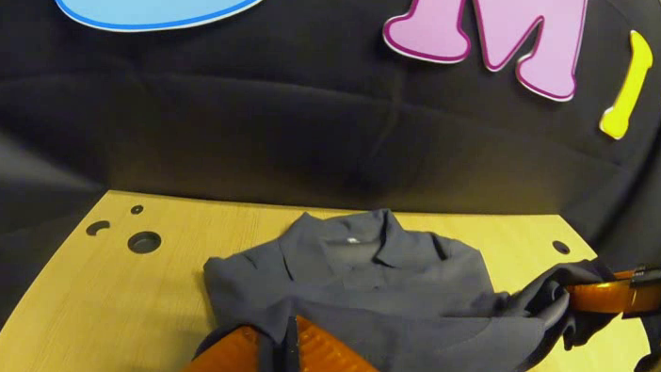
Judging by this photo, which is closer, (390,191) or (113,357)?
(113,357)

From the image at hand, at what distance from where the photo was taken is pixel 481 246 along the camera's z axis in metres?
0.506

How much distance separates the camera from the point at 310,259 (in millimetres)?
417

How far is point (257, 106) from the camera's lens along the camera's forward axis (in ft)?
1.168

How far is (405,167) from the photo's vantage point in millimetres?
460

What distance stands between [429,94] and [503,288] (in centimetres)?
36.5

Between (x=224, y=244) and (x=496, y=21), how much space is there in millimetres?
520

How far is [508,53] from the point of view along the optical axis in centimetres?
31.3

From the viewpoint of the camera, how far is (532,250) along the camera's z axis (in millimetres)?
507

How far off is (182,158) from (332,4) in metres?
0.320

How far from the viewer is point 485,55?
0.316m

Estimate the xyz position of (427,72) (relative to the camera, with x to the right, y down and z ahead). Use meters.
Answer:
(0.126, -0.157, 0.339)

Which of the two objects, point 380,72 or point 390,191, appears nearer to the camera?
point 380,72

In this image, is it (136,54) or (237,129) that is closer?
(136,54)

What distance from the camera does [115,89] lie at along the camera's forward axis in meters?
0.300

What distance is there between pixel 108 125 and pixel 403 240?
0.504 metres

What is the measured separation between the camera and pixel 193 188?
1.529 feet

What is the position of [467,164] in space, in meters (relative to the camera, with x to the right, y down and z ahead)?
(0.232, -0.041, 0.470)

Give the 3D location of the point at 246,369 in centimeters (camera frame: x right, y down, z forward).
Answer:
(-2.8, 7.7, 8.9)

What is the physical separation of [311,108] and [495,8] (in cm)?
29.2

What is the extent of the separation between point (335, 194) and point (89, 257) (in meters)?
0.409
